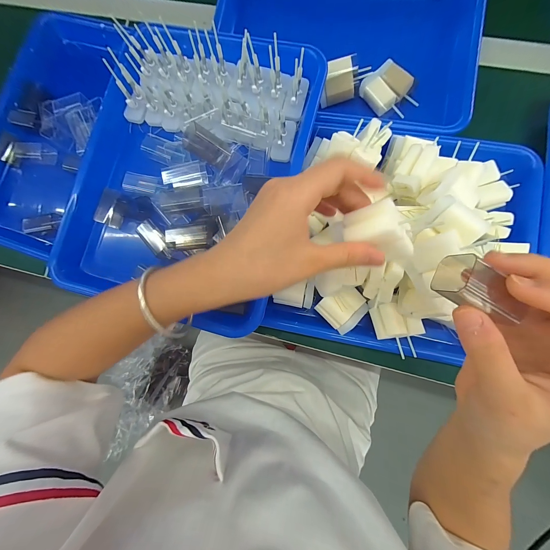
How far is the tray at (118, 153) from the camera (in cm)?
29.0
